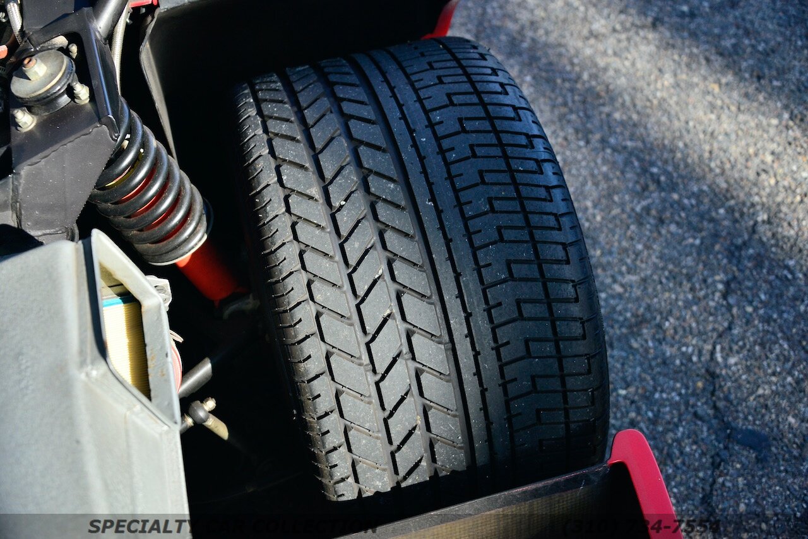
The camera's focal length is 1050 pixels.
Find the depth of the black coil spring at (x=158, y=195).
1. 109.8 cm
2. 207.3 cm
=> 1
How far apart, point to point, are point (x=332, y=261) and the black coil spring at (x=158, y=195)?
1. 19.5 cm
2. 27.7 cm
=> 1
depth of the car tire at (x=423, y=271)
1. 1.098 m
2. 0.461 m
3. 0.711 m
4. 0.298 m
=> 1
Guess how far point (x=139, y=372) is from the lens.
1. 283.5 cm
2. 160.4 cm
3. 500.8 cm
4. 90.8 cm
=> 4
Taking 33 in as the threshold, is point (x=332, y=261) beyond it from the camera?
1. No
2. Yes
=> 2
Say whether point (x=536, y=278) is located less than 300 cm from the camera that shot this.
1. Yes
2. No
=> 1
